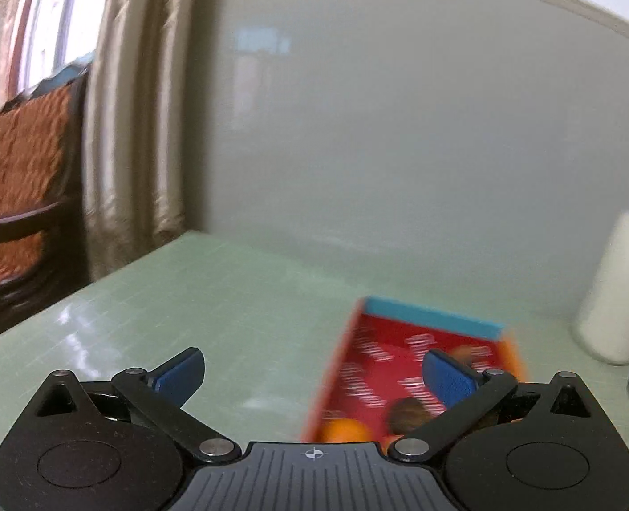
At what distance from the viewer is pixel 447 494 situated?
0.044 meters

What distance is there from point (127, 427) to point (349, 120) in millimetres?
541

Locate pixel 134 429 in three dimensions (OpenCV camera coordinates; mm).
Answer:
(-40, 38, 59)

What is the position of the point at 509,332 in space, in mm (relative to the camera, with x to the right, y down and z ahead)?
(279, 107, 408)

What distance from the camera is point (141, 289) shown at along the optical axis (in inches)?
16.11

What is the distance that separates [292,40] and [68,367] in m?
0.594

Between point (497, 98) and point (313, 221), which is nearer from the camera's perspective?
point (497, 98)

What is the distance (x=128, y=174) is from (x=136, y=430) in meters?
0.631

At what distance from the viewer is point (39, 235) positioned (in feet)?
1.943

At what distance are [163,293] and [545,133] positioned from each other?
0.616m

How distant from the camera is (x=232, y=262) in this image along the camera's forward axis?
52.6cm

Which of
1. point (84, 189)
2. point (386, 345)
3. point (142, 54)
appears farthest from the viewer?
point (84, 189)

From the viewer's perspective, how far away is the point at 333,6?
0.461m

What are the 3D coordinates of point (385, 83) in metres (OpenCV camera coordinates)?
(0.115, -0.279, 0.481)

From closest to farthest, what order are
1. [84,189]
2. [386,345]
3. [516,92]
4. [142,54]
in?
[386,345]
[516,92]
[142,54]
[84,189]

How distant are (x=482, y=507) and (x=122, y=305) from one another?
16.91 inches

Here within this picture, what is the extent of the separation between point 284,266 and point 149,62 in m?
0.494

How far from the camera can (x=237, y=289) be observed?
1.471 feet

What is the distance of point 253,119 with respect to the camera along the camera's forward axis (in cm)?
58.2

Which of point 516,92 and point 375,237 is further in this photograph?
point 375,237

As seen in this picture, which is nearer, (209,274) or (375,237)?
(209,274)

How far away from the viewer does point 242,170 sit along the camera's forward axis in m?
0.622

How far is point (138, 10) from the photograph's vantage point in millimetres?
435
